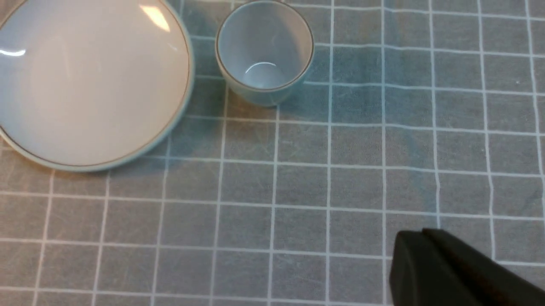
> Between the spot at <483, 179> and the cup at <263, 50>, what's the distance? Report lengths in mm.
I'd say 232 mm.
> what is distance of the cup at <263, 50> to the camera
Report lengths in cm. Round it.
35 cm.
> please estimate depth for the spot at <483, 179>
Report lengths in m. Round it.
It's about 0.35 m away.
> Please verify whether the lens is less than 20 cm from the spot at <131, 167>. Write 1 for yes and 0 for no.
0
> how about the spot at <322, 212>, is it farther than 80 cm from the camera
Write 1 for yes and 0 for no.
0
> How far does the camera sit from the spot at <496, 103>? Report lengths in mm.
Somewhere near 368 mm.
